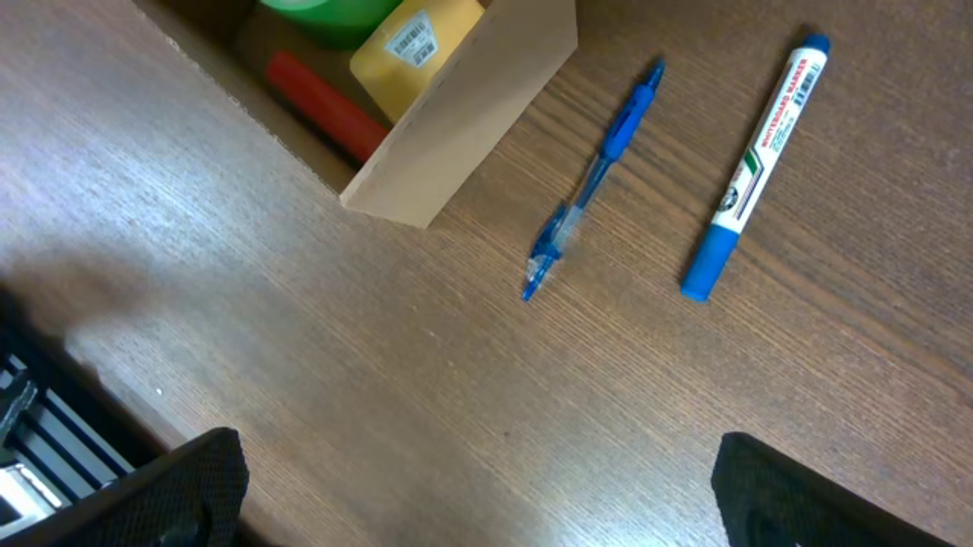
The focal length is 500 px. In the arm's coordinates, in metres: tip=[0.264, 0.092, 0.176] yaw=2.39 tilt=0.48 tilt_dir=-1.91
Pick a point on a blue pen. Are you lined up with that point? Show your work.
Blue pen: at (593, 183)
Going straight down, the gripper lands at: (551, 337)
Offset right in the image ≈ 0.023 m
Offset up in the image ≈ 0.084 m
Image right, in the arm's axes = (cos(yaw), sin(yaw)) = (cos(2.39), sin(2.39)) = (-0.731, 0.683)
Image up, in the arm's axes = (-sin(yaw), cos(yaw)) = (-0.683, -0.731)
Move = offset right × image right + offset up × image up = 0.023 × (-0.731, 0.683) + 0.084 × (-0.683, -0.731) = (-0.074, -0.046) m
Goal = tip + move = (0.264, 0.092) + (-0.074, -0.046) = (0.190, 0.046) m
Distance to move = √((-0.074)² + (-0.046)²) = 0.087 m
Lined up (within 0.02 m)? 0.087 ≥ 0.02, so no
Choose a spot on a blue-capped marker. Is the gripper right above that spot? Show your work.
Blue-capped marker: at (756, 167)
Going straight down, the gripper lands at: (551, 337)
Offset right in the image ≈ 0.101 m
Offset up in the image ≈ 0.087 m
Image right, in the arm's axes = (cos(yaw), sin(yaw)) = (cos(2.39), sin(2.39)) = (-0.731, 0.683)
Image up, in the arm's axes = (-sin(yaw), cos(yaw)) = (-0.683, -0.731)
Move = offset right × image right + offset up × image up = 0.101 × (-0.731, 0.683) + 0.087 × (-0.683, -0.731) = (-0.133, 0.005) m
Goal = tip + move = (0.264, 0.092) + (-0.133, 0.005) = (0.131, 0.097) m
Distance to move = √((-0.133)² + 0.005²) = 0.133 m
Lined up (within 0.02 m)? 0.133 ≥ 0.02, so no
